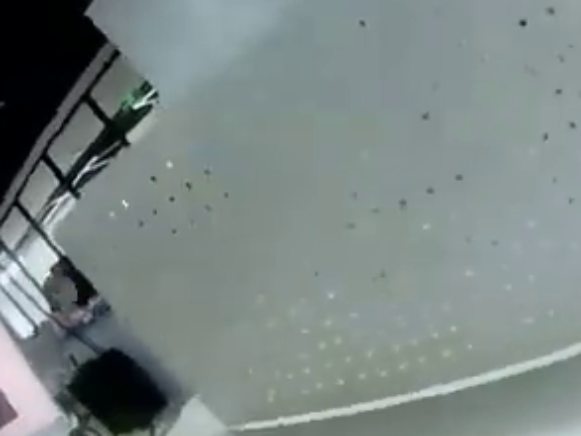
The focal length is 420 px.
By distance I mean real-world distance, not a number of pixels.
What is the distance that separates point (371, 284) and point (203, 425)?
413 mm

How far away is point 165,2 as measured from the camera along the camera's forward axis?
2.562 m

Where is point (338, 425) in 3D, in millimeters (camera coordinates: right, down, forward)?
(64, 231, 439)

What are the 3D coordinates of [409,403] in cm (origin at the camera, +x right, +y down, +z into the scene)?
(13.6, 18.7, 40.7)

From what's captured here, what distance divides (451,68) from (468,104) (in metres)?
0.027

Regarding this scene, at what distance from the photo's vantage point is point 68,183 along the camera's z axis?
436.4cm

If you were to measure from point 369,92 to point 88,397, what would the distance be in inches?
109.33

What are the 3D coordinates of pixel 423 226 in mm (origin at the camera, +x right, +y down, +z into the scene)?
(107, 3, 326)

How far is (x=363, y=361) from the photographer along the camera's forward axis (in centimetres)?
40.4

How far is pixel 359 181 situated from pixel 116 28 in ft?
9.898

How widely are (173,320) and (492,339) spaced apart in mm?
348

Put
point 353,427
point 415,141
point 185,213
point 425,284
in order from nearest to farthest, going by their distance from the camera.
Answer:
point 415,141, point 425,284, point 185,213, point 353,427

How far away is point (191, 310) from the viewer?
444mm

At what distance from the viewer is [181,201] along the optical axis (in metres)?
0.381

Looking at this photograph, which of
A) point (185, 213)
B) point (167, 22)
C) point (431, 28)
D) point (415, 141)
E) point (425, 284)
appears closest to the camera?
point (431, 28)

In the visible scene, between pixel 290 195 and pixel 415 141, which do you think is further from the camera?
pixel 290 195

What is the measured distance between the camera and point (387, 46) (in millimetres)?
273

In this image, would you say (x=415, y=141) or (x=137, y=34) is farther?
(x=137, y=34)

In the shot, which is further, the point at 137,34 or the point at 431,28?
the point at 137,34

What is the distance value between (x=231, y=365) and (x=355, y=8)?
39.8 cm

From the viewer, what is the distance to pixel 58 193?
4.478m

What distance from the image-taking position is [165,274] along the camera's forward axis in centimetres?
43.0

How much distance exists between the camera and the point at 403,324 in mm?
371
